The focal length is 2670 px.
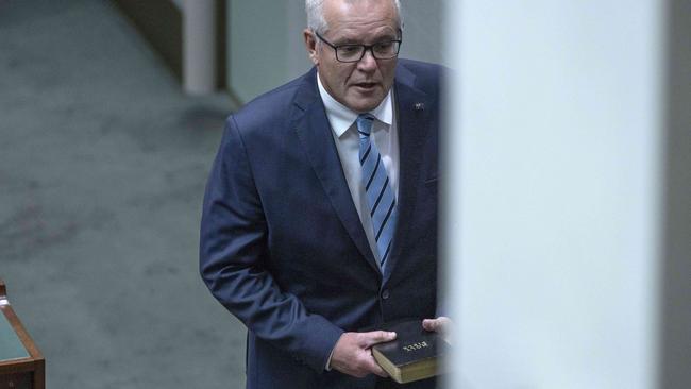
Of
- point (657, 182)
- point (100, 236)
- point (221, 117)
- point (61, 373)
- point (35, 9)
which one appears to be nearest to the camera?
point (657, 182)

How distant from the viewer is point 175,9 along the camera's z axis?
1474 cm

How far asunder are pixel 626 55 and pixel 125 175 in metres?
11.3

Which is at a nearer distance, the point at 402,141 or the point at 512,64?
the point at 512,64

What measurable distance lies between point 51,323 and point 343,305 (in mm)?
5095

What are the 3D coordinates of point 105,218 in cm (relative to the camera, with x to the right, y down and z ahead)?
(-106, 11, 1183)

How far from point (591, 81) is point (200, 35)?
1278 centimetres

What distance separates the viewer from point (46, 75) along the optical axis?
1489cm

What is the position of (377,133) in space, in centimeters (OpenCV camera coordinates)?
(6, -12, 524)

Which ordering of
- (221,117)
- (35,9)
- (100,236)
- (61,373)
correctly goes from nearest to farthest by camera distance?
(61,373), (100,236), (221,117), (35,9)

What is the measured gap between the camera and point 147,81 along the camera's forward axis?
1486 centimetres

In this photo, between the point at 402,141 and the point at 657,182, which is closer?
the point at 657,182

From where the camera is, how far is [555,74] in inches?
61.8

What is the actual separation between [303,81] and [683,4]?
12.7ft

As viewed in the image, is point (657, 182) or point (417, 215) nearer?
point (657, 182)

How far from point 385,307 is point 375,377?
0.50 ft

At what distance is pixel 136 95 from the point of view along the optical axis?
14.5 metres

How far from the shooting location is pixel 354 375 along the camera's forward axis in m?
5.17

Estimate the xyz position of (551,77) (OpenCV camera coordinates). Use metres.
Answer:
(0.12, -0.07, 1.58)

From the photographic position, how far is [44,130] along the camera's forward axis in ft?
44.5

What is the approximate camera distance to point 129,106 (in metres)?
14.2

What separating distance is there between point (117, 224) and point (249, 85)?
84.9 inches

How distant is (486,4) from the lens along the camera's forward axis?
1.66 meters
